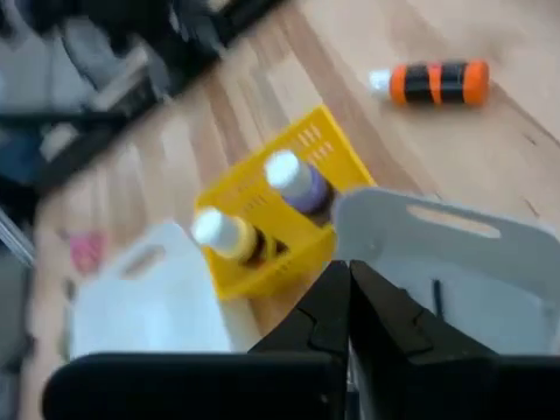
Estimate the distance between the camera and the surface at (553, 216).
Approx. 24.6 centimetres

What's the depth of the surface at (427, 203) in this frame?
Approx. 21.9 centimetres

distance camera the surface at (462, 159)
Approx. 29.9 centimetres

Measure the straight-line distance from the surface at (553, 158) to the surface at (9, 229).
Approx. 70.9 centimetres

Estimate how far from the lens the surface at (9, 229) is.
Approx. 61.4 centimetres

